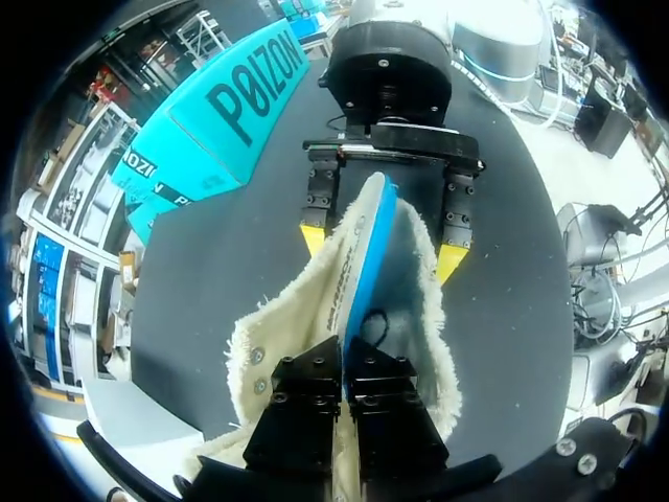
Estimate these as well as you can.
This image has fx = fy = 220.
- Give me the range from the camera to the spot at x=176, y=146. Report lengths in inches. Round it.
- I'd estimate 7 inches.
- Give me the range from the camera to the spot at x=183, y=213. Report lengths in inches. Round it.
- I'd estimate 12 inches.
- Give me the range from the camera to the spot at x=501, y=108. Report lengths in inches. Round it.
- I'd estimate 8 inches.
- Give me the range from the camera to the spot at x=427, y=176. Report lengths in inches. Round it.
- I'd estimate 8 inches.
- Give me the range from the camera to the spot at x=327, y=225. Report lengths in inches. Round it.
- I'd estimate 6 inches.
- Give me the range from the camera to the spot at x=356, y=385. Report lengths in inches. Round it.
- I'd estimate 3 inches.
